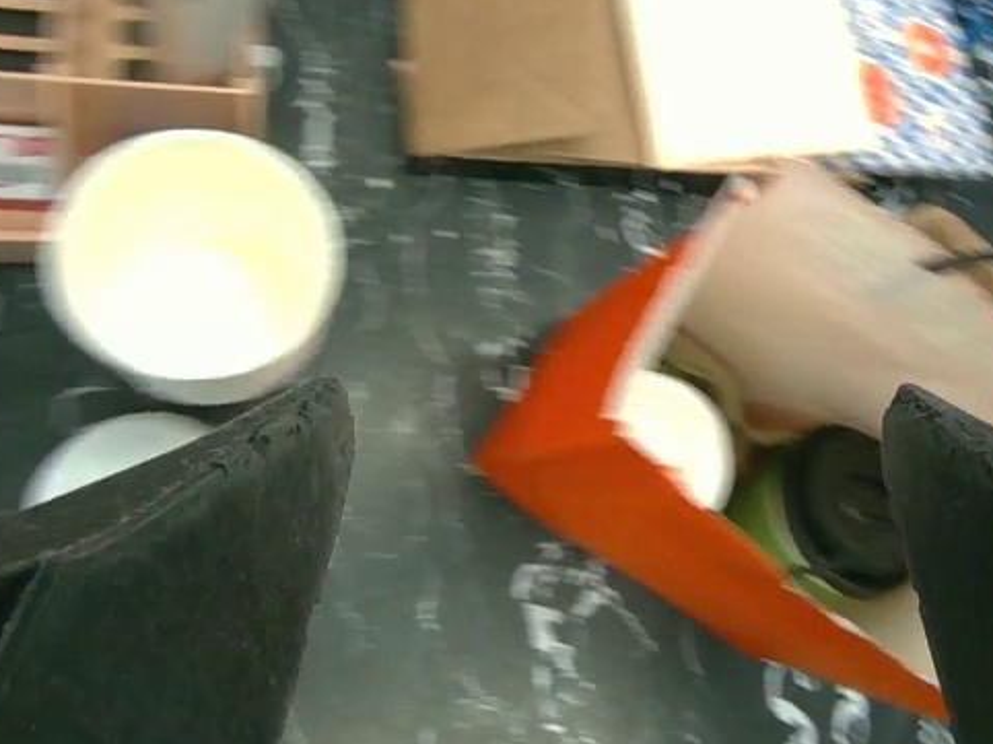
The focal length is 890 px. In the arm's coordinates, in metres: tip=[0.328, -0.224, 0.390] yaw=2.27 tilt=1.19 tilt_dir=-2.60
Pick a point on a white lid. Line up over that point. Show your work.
White lid: at (672, 423)
Spot straight below the gripper: (367, 504)
Gap right in the picture ≈ 0.120 m
Gap up in the picture ≈ 0.034 m
Picture right, in the arm's axes = (cos(yaw), sin(yaw)) = (cos(2.27), sin(2.27)) = (-0.644, 0.765)
Picture up, in the arm's axes = (-sin(yaw), cos(yaw)) = (-0.765, -0.644)
Move = gap right · picture right + gap up · picture up = 0.120 · (-0.644, 0.765) + 0.034 · (-0.765, -0.644) = (-0.103, 0.070) m
New position = tip + move = (0.328, -0.224) + (-0.103, 0.070) = (0.225, -0.154) m
Length of the move = √((-0.103)² + 0.070²) = 0.125 m
Lined up before moving (within 0.02 m)? 0.125 ≥ 0.02, so no
